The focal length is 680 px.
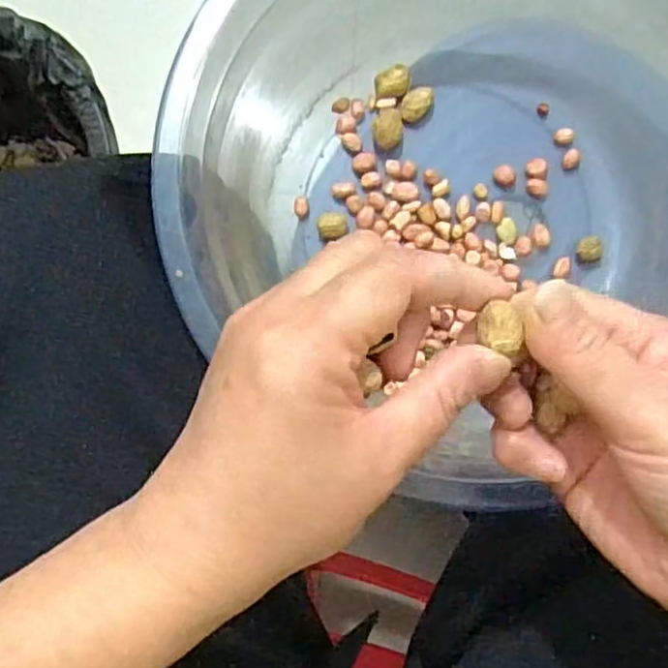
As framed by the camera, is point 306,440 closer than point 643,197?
Yes

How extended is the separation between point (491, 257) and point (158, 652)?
31.3 cm

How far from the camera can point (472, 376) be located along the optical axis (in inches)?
7.79

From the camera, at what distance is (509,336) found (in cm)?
20.0

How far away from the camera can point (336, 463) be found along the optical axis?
0.592 ft

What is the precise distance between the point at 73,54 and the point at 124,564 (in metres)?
0.430

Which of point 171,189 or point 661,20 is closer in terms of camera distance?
point 171,189

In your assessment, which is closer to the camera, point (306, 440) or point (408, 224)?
point (306, 440)

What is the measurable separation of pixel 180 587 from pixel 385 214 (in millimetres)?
295

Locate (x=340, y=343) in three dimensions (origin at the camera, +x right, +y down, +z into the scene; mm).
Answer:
(2, 2, 178)

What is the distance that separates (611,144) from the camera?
42.3 centimetres

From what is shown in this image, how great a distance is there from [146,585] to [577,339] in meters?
0.136

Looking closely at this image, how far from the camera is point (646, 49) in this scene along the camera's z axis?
1.276 feet

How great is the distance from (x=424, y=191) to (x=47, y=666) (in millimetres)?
340

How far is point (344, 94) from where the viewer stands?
0.438m

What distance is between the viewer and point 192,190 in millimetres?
334

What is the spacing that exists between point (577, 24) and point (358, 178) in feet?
0.518

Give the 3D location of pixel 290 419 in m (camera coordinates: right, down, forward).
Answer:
(-0.011, 0.022, 0.175)

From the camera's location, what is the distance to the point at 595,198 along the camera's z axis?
435 mm

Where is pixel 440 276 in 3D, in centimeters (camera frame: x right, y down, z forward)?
(3.0, -1.6, 19.0)

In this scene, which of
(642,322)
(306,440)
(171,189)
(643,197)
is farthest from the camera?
(643,197)

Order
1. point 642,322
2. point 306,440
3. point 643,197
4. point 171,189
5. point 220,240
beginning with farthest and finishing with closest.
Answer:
point 643,197 → point 220,240 → point 171,189 → point 642,322 → point 306,440

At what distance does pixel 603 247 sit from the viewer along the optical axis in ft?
1.423
